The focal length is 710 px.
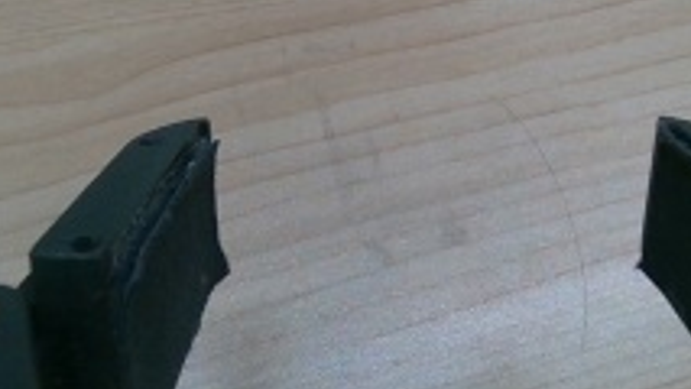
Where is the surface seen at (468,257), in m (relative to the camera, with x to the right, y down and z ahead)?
(0.026, 0.013, 0.150)

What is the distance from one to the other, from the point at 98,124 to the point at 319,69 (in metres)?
0.053

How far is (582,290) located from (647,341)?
16mm

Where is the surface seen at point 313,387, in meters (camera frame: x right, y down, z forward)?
(-0.006, 0.036, 0.138)

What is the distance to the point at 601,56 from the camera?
0.174m

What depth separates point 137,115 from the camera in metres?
0.162

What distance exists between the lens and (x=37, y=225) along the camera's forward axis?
15.0 centimetres

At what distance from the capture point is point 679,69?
0.173 meters

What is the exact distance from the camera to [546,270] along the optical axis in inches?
5.87

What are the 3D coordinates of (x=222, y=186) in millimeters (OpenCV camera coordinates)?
(-27, -2, 155)

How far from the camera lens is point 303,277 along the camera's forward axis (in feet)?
0.483

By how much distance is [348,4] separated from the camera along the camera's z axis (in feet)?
0.584

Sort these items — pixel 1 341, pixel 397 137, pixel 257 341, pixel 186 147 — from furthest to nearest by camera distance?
pixel 397 137
pixel 257 341
pixel 186 147
pixel 1 341

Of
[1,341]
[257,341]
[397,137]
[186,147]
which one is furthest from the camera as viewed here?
[397,137]

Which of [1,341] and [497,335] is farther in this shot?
[497,335]

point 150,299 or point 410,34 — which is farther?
point 410,34

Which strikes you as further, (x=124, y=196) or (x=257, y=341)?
(x=257, y=341)

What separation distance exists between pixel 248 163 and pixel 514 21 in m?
0.078

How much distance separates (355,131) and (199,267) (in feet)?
0.246

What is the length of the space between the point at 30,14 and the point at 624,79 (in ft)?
0.488

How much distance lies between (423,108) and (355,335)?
5.6cm

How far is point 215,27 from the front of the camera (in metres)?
0.174

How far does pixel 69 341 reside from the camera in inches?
2.77
